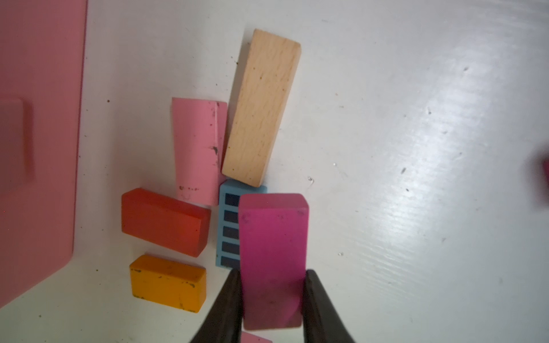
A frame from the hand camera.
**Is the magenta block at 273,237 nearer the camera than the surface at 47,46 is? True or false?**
True.

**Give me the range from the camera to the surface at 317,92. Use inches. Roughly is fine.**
4

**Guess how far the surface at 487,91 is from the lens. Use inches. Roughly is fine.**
4

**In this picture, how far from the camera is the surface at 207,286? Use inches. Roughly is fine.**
6

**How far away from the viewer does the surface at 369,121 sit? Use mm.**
107

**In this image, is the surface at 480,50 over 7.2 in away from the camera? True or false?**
False.

